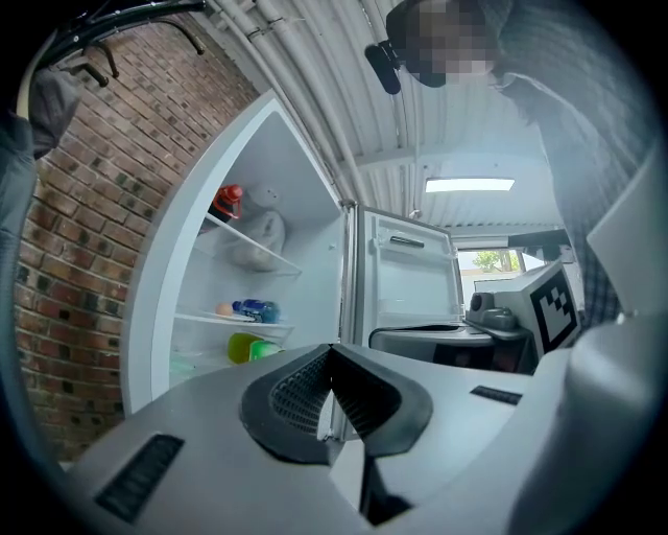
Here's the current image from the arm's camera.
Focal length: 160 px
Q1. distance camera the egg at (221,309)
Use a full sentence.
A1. Along the camera's viewing axis, the egg at (221,309) is 316mm out.

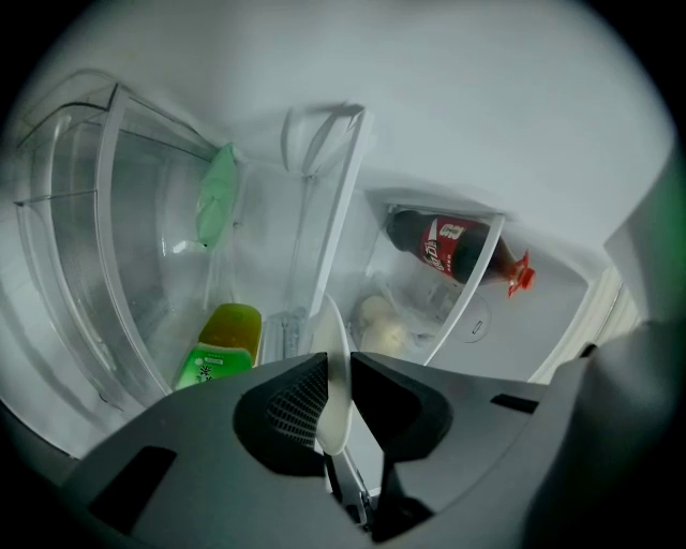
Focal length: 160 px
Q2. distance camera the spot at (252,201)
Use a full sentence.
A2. Along the camera's viewing axis, the spot at (252,201) is 301mm out.

